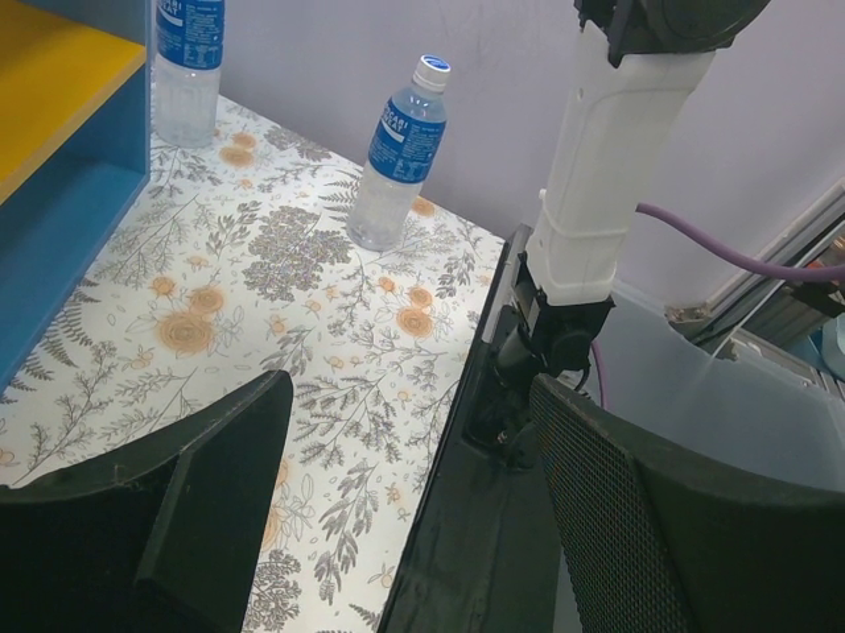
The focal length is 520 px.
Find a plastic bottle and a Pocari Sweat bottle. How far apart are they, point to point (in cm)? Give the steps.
Plastic bottle: pixel (189, 25), depth ~ 50.4 cm
Pocari Sweat bottle: pixel (409, 131), depth ~ 49.2 cm
Gap across the image ~ 24.4 cm
Depth gap = 50.4 - 49.2 = 1.2 cm
Distance = sqrt(gap across the image**2 + depth gap**2) = sqrt(24.4**2 + 1.2**2) = 24.4 cm
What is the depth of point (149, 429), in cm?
37.0
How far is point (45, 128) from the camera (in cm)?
32.7
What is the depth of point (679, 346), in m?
0.69
